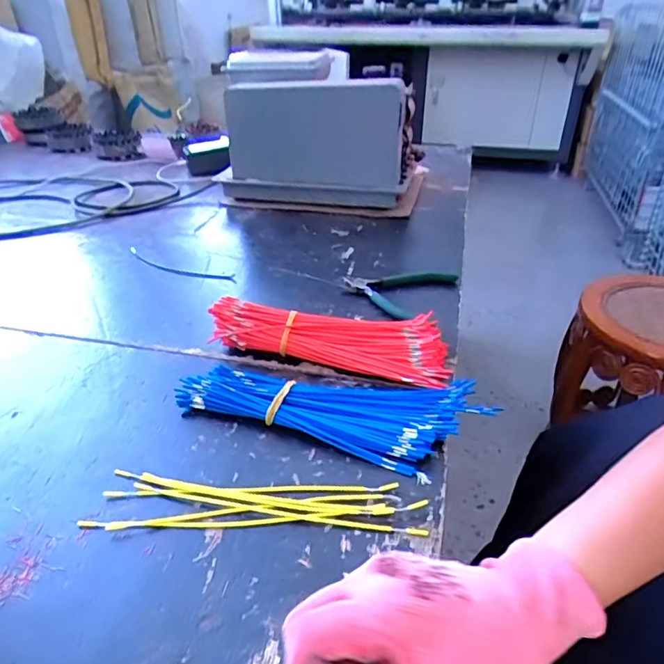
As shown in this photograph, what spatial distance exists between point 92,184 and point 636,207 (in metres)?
1.65

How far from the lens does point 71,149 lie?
1.27 meters

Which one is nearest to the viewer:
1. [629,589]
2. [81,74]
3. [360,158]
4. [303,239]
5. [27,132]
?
[629,589]

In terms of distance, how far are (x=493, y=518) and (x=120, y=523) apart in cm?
82.2

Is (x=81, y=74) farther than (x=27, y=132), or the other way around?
(x=81, y=74)

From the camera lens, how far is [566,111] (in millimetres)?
2265

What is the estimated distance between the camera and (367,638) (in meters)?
0.22

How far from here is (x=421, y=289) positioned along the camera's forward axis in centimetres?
66.8

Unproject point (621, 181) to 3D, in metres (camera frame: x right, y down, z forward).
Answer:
(1.065, -0.553, 1.918)

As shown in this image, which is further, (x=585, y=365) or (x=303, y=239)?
(x=585, y=365)

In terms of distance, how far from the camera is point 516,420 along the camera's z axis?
122.1 centimetres

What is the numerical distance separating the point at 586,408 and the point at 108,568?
114.4 centimetres

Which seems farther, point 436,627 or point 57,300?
point 57,300

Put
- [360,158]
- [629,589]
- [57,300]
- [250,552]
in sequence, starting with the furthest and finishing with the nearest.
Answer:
[360,158]
[57,300]
[250,552]
[629,589]

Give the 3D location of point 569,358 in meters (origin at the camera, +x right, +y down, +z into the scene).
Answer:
(0.454, 0.050, 0.998)

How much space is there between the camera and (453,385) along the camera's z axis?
497mm

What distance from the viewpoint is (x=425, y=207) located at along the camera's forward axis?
35.54 inches

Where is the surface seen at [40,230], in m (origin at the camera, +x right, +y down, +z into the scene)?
(-0.483, -0.168, 0.864)

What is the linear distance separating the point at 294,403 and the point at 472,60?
7.367ft

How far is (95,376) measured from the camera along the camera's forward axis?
536 mm

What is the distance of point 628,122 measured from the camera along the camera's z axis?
1999 mm

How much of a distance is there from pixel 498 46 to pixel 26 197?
1.87 meters

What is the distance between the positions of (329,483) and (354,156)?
0.89 meters
